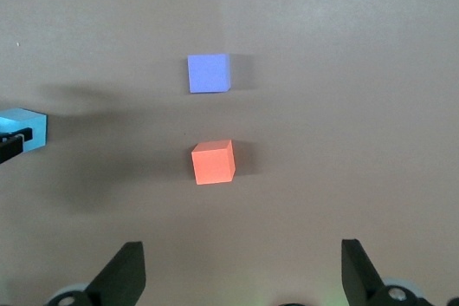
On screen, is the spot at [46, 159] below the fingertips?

no

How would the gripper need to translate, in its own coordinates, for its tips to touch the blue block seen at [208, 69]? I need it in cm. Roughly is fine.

8 left, then 10 up, then 39 forward

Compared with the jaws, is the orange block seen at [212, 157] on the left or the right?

left

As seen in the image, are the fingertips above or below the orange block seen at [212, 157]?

below

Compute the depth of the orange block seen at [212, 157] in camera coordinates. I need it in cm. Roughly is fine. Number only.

57

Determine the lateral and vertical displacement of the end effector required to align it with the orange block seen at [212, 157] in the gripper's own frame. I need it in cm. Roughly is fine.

8 left, then 4 down

